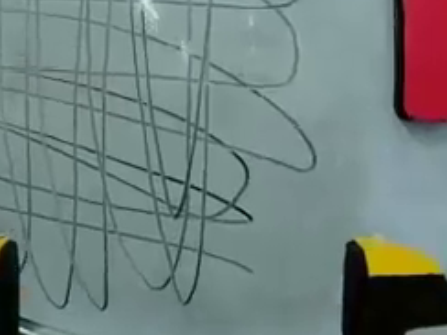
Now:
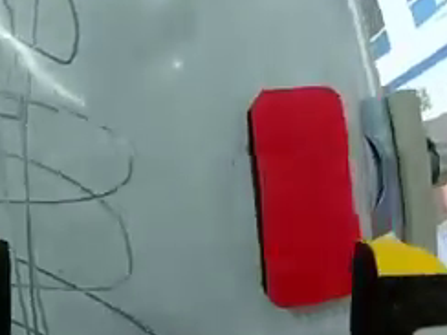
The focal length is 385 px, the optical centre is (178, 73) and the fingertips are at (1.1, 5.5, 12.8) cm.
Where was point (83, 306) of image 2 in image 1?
[246, 102]
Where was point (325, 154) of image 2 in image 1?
out of view
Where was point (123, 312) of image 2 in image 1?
[281, 109]
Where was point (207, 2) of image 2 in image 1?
out of view
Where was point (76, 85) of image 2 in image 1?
out of view
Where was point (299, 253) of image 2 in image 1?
[429, 76]
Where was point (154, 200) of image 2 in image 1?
[320, 19]
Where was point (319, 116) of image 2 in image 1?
out of view
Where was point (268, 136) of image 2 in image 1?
out of view
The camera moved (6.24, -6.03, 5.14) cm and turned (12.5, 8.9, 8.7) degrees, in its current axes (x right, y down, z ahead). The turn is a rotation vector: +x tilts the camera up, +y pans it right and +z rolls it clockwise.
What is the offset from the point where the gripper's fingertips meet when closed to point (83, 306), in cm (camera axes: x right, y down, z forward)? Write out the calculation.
In image 1: (246, 102)
Lens distortion: too large to triangulate
Depth: about 17.3 cm
Right of the camera: about -5.1 cm
Down from the camera: about 12.4 cm
From the fingertips = (right, down, depth) - fingertips = (-5.1, 12.4, 17.3) - (1.1, 5.5, 12.8) = (-6.2, 6.9, 4.5) cm
If I closed now, would that point be between the fingertips? no
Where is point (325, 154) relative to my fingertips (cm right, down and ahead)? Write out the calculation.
In image 1: out of view, so can't triangulate
Depth: about 17.9 cm
Right of the camera: about 7.3 cm
Down from the camera: about 4.1 cm
From the fingertips = (right, down, depth) - fingertips = (7.3, 4.1, 17.9) - (1.1, 5.5, 12.8) = (6.2, -1.4, 5.1) cm
If I closed now, would that point be between the fingertips? no
